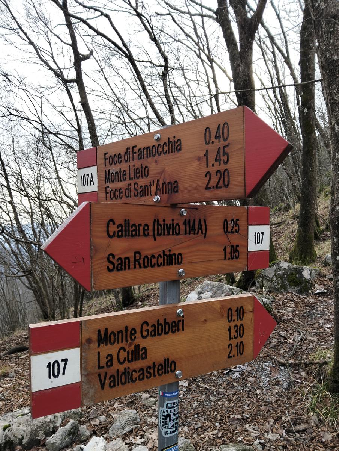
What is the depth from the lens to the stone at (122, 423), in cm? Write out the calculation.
Edges: (108, 436), (137, 412)
True size across the view ≈ 27.5 cm
Apparent size = √((137 - 108)² + (436 - 412)²) = 38 px
Focal length ≈ 340 px
Depth = focal length · true size / apparent size = 340 · 27.5 / 38 = 246.1 cm
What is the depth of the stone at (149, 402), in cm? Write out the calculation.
Edges: (142, 402), (156, 402)
True size across the view ≈ 11.2 cm
Apparent size = 156 - 142 = 14 px
Depth = focal length · true size / apparent size = 340 · 11.2 / 14 = 272.0 cm
